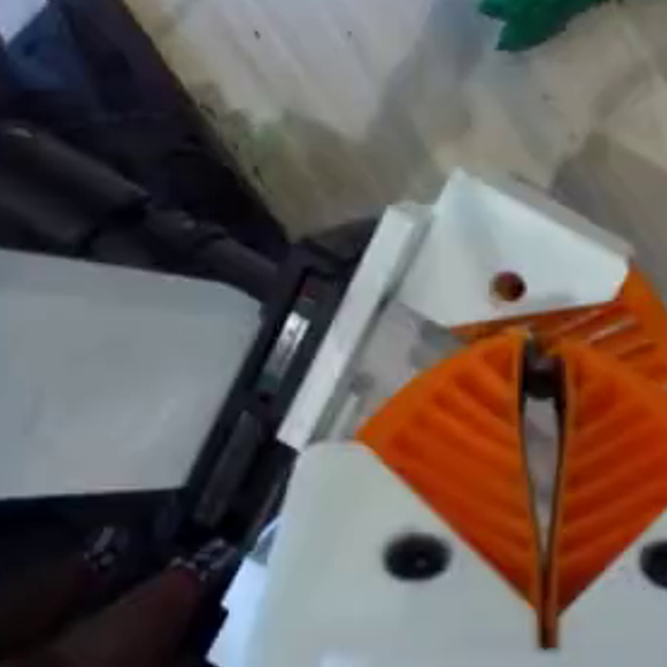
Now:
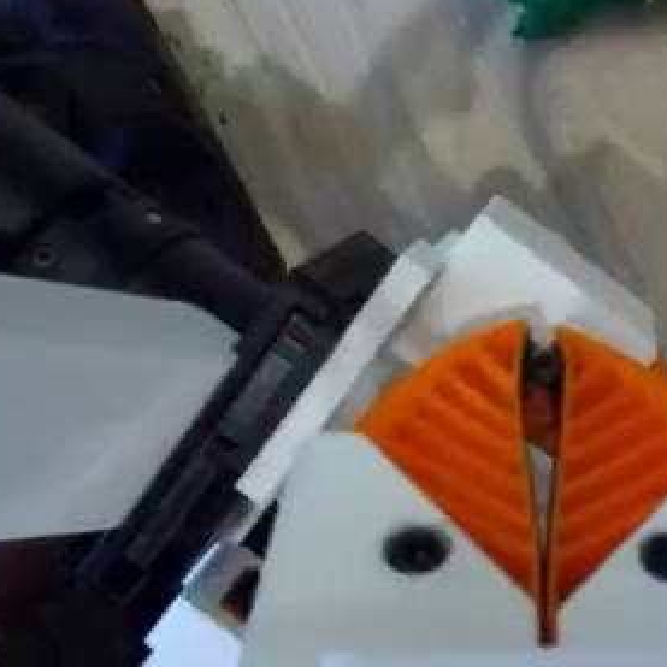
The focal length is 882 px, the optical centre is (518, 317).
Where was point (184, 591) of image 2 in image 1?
[250, 553]
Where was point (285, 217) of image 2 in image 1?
hidden
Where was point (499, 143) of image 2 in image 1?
[502, 151]
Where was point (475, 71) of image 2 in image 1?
[472, 90]
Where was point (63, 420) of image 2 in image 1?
[123, 375]
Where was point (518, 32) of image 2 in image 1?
[502, 46]
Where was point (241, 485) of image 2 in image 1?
[281, 434]
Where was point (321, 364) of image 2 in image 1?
[333, 318]
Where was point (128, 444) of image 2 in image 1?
[182, 402]
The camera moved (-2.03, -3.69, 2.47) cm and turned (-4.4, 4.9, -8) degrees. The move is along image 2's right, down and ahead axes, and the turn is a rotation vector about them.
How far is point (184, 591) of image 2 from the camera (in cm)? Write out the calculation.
Match in image 1: (250, 553)
Lens distortion: small
With the camera's turn undone = (250, 553) rotated by (4.4, -4.9, 8) degrees = (144, 443)
Parallax in y = 443 - 591 = -148 px
Pixels from centre = 443 - 317 = 126 px
Depth = (focal length * move down - pixels from centre * move ahead) / parallax = (882 * (-3.69) - 126 * 2.47) / (-148) = (-3254.58 - 311.22) / (-148) = -3565.8 / (-148) = 24.1 cm
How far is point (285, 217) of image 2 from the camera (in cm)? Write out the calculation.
Match in image 1: hidden, so can't triangulate
Estimated depth ≈ 41.1 cm
